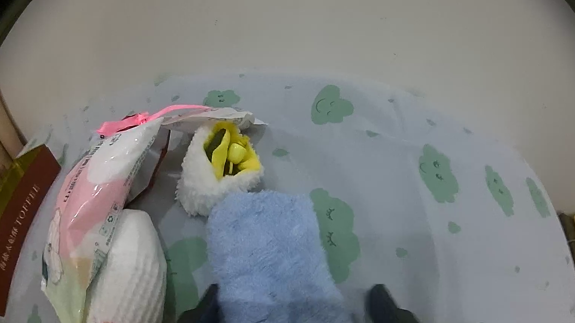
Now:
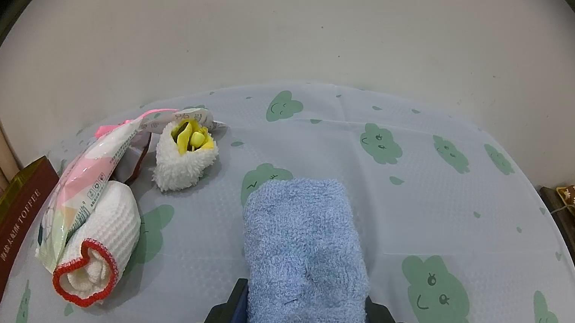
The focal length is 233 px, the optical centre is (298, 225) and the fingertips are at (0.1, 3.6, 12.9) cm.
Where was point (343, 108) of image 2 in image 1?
[398, 118]
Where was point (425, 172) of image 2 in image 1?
[479, 216]
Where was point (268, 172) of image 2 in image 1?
[324, 203]
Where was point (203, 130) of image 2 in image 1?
[244, 141]
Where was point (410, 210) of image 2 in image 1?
[465, 265]
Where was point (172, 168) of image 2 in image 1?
[206, 198]
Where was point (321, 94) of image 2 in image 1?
[372, 94]
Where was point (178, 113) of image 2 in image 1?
[211, 114]
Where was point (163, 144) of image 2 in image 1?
[193, 163]
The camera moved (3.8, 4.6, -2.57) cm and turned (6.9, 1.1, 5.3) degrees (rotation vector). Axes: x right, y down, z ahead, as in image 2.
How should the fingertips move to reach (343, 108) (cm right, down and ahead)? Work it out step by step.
Match in image 1: (398, 118)
Lens distortion: too large to triangulate
Depth by eye: about 25.7 cm
Right of the camera: about 5.5 cm
Down from the camera: about -14.4 cm
Offset = (right, down, depth) - fingertips = (5.5, -14.4, 25.7) - (0.1, 3.6, 12.9) = (5.4, -18.0, 12.8) cm
Would the fingertips close on that exact spot? no
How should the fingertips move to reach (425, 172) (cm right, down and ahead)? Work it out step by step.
Match in image 1: (479, 216)
Lens distortion: noticeable, but triangulation still works here
Corrected for the turn = (479, 216) rotated by (-6.9, -1.1, -5.3) degrees = (471, 228)
Disparity in y = 228 - 172 = 56 px
Pixels from centre = 228 - 225 = 3 px
Depth = (focal length * move down - pixels from centre * move ahead) / disparity = (233 * 4.6 - 3 * (-2.57)) / 56 = (1071.8 - (-7.71)) / 56 = 1079.51 / 56 = 19.3 cm
Right of the camera: about 12.0 cm
Down from the camera: about -5.0 cm
Offset = (right, down, depth) - fingertips = (12.0, -5.0, 19.3) - (0.1, 3.6, 12.9) = (11.9, -8.6, 6.4) cm
Would the fingertips close on that exact spot? no
